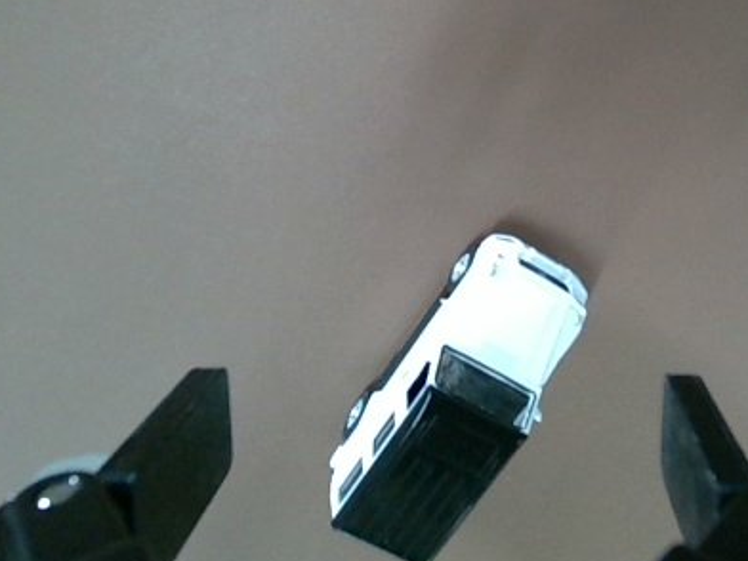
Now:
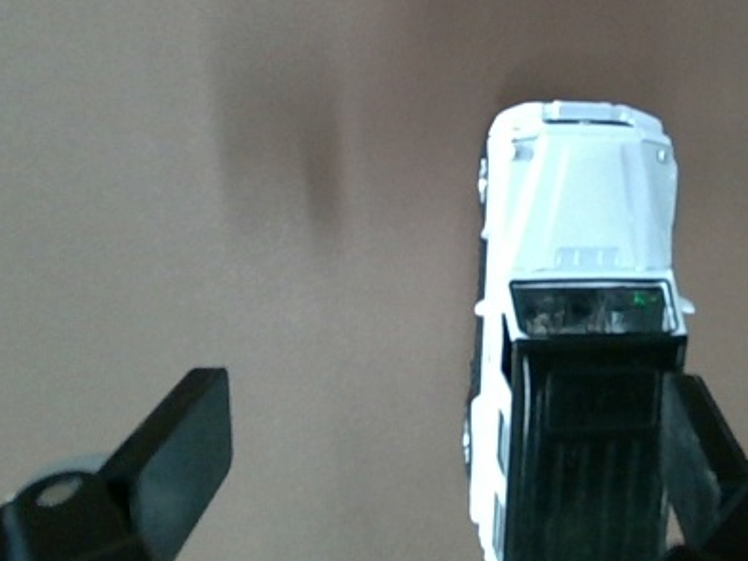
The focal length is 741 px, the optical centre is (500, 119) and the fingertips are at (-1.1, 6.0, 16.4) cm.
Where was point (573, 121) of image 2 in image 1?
[536, 269]
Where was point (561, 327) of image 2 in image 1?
[458, 390]
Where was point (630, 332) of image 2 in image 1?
[496, 416]
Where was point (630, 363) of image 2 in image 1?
[487, 434]
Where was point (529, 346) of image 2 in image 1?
[435, 392]
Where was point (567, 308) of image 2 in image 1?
[468, 379]
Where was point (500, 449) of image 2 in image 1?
[379, 437]
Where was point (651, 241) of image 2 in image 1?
[540, 366]
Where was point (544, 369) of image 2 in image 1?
[436, 410]
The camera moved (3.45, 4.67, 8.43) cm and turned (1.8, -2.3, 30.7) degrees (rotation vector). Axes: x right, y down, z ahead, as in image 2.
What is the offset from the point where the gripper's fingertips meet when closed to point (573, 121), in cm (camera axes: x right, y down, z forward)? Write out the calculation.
Match in image 1: (536, 269)
Lens distortion: small
Without the rotation = (536, 269) rotated by (-1.8, 2.3, -30.7) degrees = (643, 245)
Disparity in y = 245 - 121 = 124 px
Pixels from centre = 245 - 119 = 126 px
Depth = (focal length · move down - pixels from centre · move ahead) / disparity = (741 · 4.67 - 126 · 8.43) / 124 = (3460.47 - 1062.18) / 124 = 2398.29 / 124 = 19.3 cm
Right of the camera = (x - centre x) · depth / focal length = (573 - 500) · 19.3 / 741 = 1.9 cm
Down from the camera = (y - centre y) · depth / focal length = (121 - 119) · 19.3 / 741 = 0.1 cm
From the fingertips = (right, down, depth) - fingertips = (1.9, 0.1, 19.3) - (-1.1, 6.0, 16.4) = (3.0, -5.9, 2.9) cm
Between the fingers? no
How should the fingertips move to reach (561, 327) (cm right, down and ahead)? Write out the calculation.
Match in image 1: (458, 390)
Lens distortion: small
Without the rotation = (458, 390) rotated by (-1.8, 2.3, -30.7) degrees = (638, 392)
Disparity in x = 638 - 561 = 77 px
Pixels from centre = 638 - 500 = 138 px
Depth = (focal length · move right - pixels from centre · move ahead) / disparity = (741 · 3.45 - 138 · 8.43) / 77 = (2556.45 - 1163.34) / 77 = 1393.11 / 77 = 18.1 cm
Right of the camera = (x - centre x) · depth / focal length = (561 - 500) · 18.1 / 741 = 1.5 cm
Down from the camera = (y - centre y) · depth / focal length = (327 - 119) · 18.1 / 741 = 5.1 cm
From the fingertips = (right, down, depth) - fingertips = (1.5, 5.1, 18.1) - (-1.1, 6.0, 16.4) = (2.6, -0.9, 1.7) cm
Between the fingers? no
